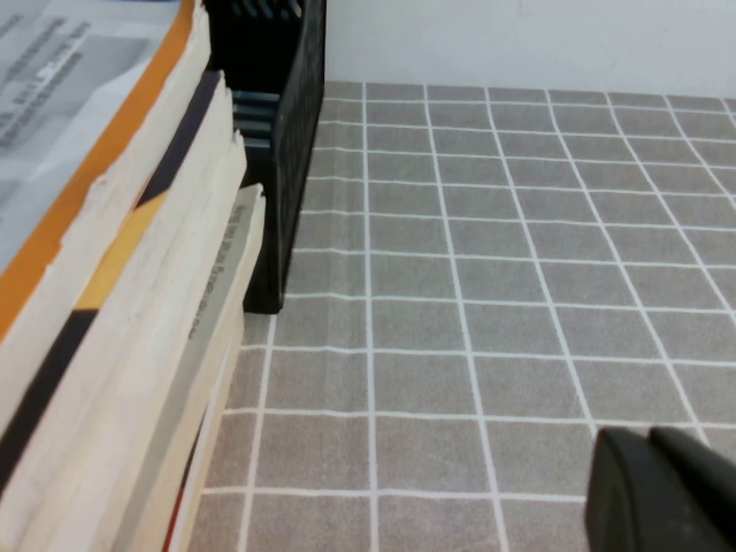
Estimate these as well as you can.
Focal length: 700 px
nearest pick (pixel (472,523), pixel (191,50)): Pixel (191,50)
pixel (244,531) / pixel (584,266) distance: 24.3 centimetres
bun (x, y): No bun in this image
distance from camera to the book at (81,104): 19.2 centimetres
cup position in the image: Can't see any cup
